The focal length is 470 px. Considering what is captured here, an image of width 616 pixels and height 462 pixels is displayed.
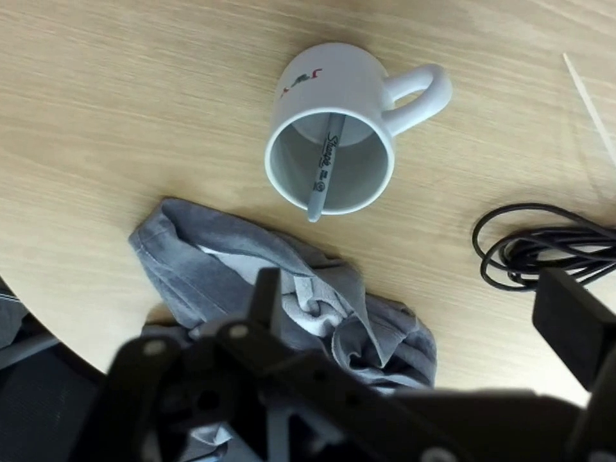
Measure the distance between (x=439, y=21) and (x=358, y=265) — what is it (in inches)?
10.41

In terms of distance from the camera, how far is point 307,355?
0.098 m

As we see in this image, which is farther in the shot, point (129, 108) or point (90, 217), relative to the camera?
point (90, 217)

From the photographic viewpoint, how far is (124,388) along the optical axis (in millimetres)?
95

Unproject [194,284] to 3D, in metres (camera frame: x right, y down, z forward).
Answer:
(-0.125, 0.059, 0.522)

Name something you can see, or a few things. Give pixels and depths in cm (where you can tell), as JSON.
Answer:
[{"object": "white tie", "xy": [613, 156]}, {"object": "white mug", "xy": [346, 77], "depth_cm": 32.0}]

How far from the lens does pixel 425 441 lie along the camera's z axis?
7.2 centimetres

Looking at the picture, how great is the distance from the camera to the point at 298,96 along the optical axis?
31.4cm

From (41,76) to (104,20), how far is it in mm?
83

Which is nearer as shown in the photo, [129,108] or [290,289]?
[129,108]

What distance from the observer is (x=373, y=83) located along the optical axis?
13.08 inches

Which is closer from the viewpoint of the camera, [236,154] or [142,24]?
[142,24]

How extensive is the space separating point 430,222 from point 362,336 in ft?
0.491

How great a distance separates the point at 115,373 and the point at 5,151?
0.453 metres

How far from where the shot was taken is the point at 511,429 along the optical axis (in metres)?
0.086

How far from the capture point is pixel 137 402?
91mm

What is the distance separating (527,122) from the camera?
1.312ft

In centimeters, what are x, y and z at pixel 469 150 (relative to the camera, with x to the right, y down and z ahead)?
(14.6, -7.3, 42.2)
